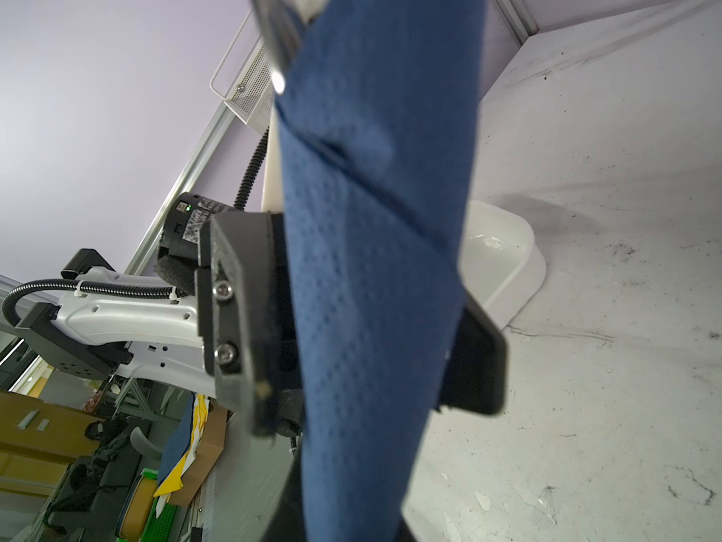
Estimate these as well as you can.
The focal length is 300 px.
> Point (x=453, y=472) closer than 700 millimeters to the lens? Answer in JSON.
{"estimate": true}
> Along the viewing direction, how far away is point (x=621, y=95)? I need it in mm. Answer in JSON.
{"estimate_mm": 422}
> For the log: distance between point (x=534, y=459) and point (x=630, y=305)? I need it in mm. Answer in JSON.
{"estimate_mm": 164}
> please estimate depth for point (x=630, y=305)
I need it in mm. Answer in JSON.
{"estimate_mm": 315}
> Estimate the camera's range to point (x=99, y=167). I need it in mm. Answer in JSON.
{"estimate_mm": 510}
> what is distance of point (x=127, y=52) to the camera
I need it in mm. Answer in JSON.
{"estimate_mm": 459}
